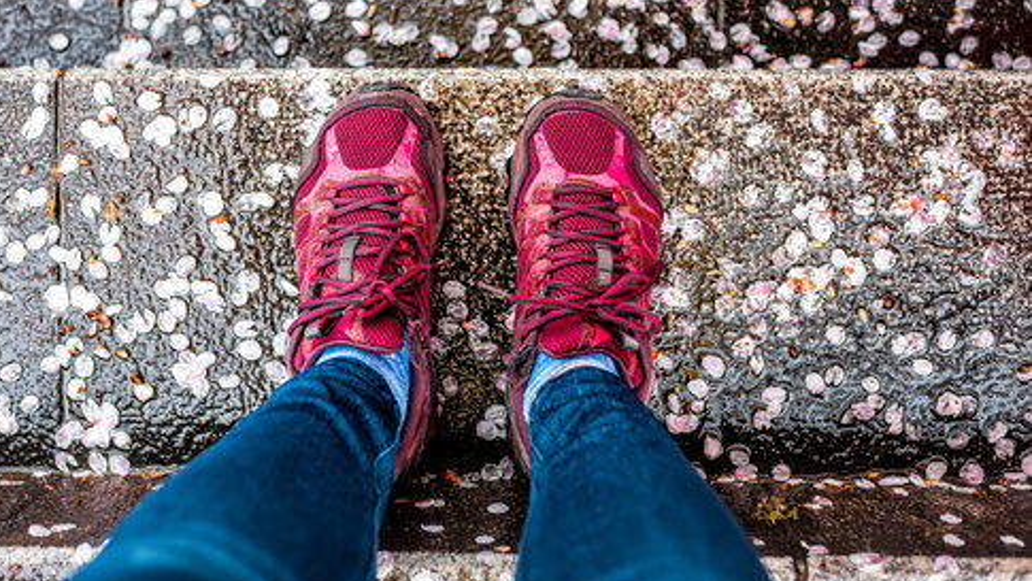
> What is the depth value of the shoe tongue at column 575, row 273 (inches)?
around 22.2 inches
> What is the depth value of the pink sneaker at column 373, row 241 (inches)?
around 22.5 inches
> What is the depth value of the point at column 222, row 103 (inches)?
around 23.2 inches
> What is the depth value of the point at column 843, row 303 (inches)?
around 23.2 inches
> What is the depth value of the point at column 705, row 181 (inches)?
around 23.0 inches
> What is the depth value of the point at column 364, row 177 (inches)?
around 22.9 inches
